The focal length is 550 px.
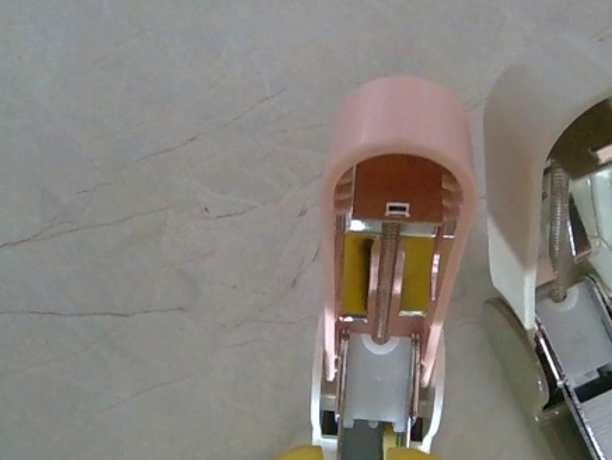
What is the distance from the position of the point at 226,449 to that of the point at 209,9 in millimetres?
117

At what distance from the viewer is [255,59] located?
154 millimetres

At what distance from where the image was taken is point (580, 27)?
14.8 cm

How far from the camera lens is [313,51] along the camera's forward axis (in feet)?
0.502

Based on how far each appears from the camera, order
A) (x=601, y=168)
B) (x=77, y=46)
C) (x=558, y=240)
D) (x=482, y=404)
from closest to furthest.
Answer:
(x=601, y=168) → (x=558, y=240) → (x=482, y=404) → (x=77, y=46)

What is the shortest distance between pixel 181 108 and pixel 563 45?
10.2 cm

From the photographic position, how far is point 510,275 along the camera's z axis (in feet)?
0.335

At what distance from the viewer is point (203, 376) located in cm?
13.7

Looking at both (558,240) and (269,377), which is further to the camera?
(269,377)

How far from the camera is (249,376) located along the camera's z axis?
0.136 m

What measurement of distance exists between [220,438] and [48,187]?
8.0 cm

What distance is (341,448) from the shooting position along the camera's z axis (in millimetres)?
102

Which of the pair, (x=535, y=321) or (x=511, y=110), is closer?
(x=511, y=110)

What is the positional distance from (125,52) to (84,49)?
11mm

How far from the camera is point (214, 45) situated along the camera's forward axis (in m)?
0.156

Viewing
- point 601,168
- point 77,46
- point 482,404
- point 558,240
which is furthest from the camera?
point 77,46

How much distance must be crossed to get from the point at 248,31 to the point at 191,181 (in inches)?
1.76

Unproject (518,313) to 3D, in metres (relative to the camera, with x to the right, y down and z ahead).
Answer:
(0.043, 0.017, 0.107)

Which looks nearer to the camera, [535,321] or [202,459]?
[535,321]

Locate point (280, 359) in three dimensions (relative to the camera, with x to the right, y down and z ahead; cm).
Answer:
(-0.6, 3.2, 13.6)

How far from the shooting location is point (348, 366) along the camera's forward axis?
0.103m

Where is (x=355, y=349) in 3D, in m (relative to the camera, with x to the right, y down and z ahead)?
(0.009, 0.023, 0.103)

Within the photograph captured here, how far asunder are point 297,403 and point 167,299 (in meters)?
0.042
